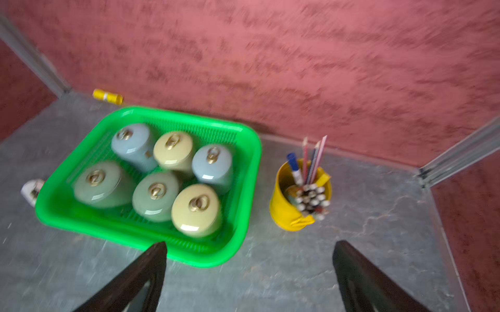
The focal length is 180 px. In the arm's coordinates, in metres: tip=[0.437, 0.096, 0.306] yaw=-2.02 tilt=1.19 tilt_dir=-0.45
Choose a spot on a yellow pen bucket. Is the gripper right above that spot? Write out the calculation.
Yellow pen bucket: at (289, 219)
Going straight down, the gripper lands at: (249, 299)
Gap right in the picture: about 0.072 m
Gap up in the picture: about 0.104 m
Picture right, in the arm's axes = (cos(yaw), sin(yaw)) = (cos(-2.02), sin(-2.02)) = (-0.434, -0.901)
Picture up, in the arm's axes = (-sin(yaw), cos(yaw)) = (0.901, -0.434)
Move = gap right * picture right + gap up * picture up = 0.072 * (-0.434, -0.901) + 0.104 * (0.901, -0.434) = (0.062, -0.110) m
Goal = tip + move = (0.437, 0.096) + (0.062, -0.110) = (0.499, -0.014) m
Distance to move = sqrt(0.062^2 + (-0.110)^2) = 0.126 m
Lined up (within 0.02 m)? 0.126 >= 0.02, so no
